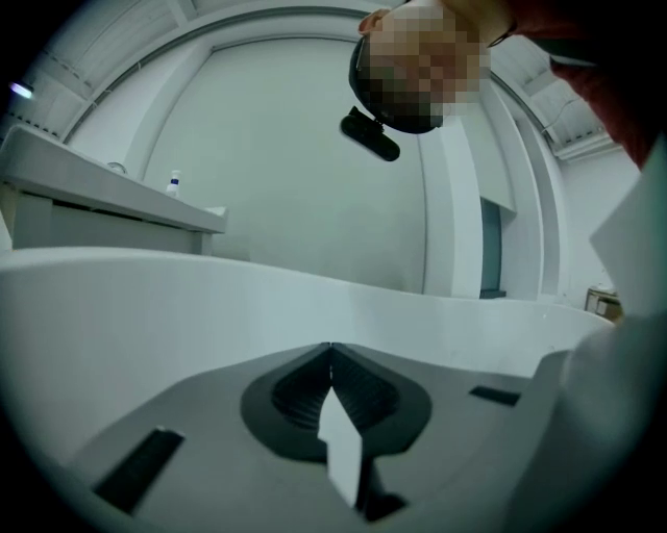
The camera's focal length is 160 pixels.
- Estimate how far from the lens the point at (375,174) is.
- approx. 67.7 cm
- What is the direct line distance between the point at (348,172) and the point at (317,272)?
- approx. 47.8 cm
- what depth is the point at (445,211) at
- approx. 61.1 cm
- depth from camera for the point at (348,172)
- approx. 65.7 cm
